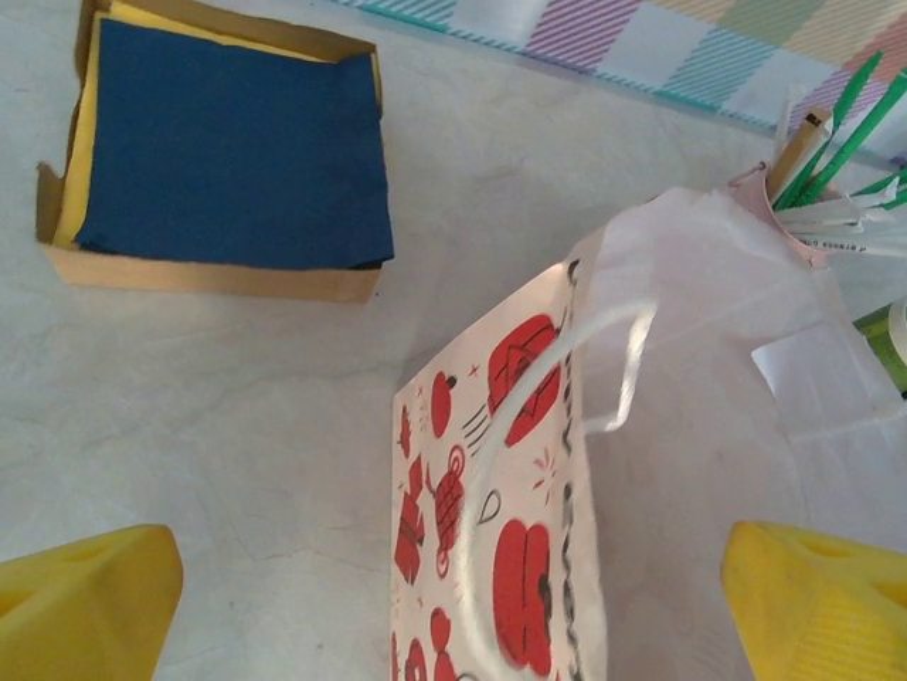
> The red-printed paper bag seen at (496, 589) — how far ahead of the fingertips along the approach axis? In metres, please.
0.10 metres
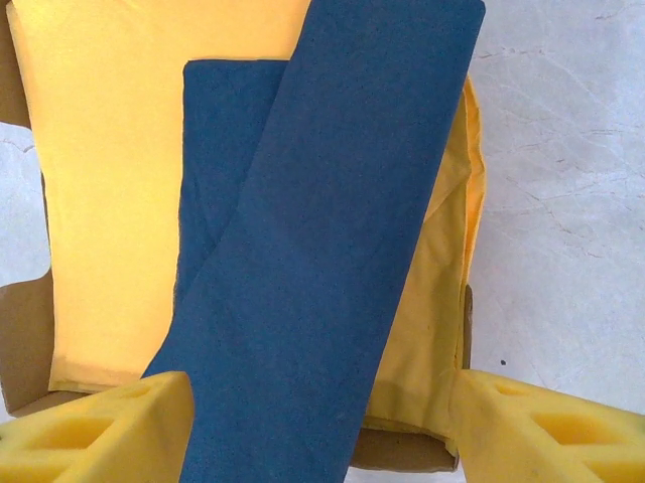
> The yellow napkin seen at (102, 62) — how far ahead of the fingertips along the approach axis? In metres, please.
0.13 metres
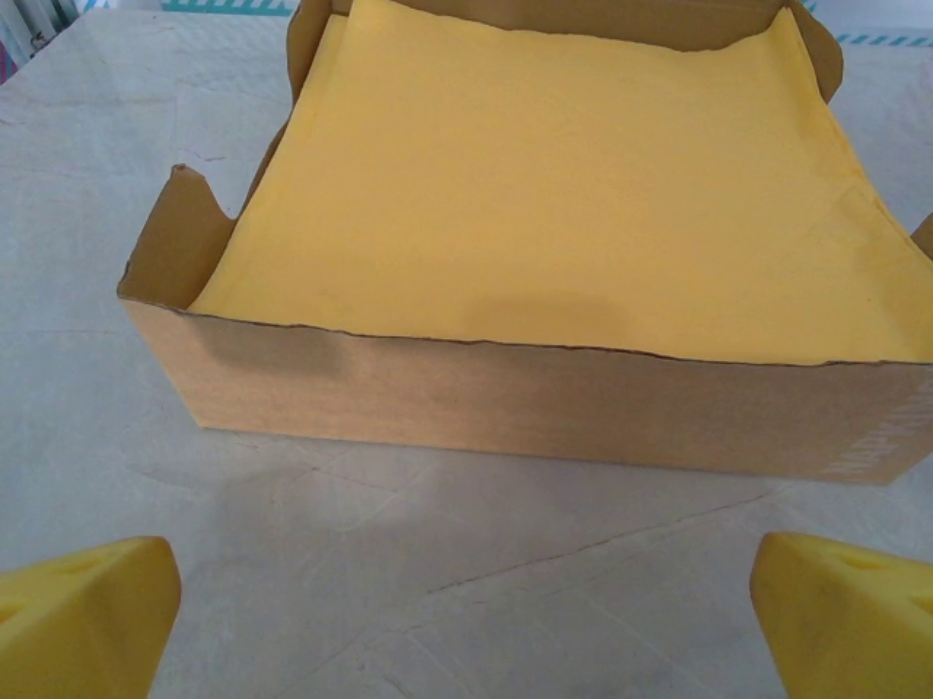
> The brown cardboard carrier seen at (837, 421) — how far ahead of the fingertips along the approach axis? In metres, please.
0.05 metres
